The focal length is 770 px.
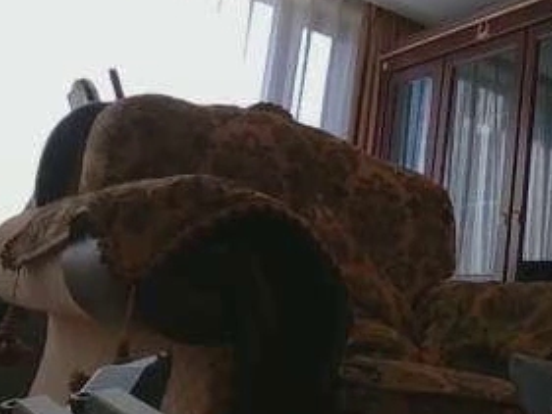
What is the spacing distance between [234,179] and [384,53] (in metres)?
2.71

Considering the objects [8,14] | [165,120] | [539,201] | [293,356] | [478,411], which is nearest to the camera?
[293,356]

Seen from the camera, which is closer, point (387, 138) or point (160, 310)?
point (160, 310)

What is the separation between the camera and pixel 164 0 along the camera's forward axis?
12.141ft

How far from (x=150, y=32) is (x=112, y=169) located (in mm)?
2279

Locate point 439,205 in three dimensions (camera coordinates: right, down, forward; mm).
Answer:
(421, -5, 1977)

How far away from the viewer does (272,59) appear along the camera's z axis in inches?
155.91

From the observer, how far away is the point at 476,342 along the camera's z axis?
5.213 ft

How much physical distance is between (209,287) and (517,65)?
259.1cm

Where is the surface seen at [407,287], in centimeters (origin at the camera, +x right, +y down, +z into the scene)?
(31.7, 19.4, 184.5)

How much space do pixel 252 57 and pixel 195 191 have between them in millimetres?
3056

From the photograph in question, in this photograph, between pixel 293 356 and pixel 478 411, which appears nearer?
pixel 293 356

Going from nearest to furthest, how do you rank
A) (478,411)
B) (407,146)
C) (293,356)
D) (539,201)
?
(293,356) < (478,411) < (539,201) < (407,146)

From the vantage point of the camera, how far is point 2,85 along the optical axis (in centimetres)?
332.0

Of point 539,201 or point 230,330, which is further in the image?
point 539,201

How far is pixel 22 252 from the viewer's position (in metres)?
1.27

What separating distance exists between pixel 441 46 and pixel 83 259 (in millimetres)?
3005

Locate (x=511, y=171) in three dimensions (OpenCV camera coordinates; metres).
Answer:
(0.970, -0.145, 3.133)

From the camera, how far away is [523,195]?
3.08 m

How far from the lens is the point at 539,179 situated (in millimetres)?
3056

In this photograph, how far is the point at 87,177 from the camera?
1.56m

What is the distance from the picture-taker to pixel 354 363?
43.01 inches

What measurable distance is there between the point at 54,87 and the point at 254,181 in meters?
2.04
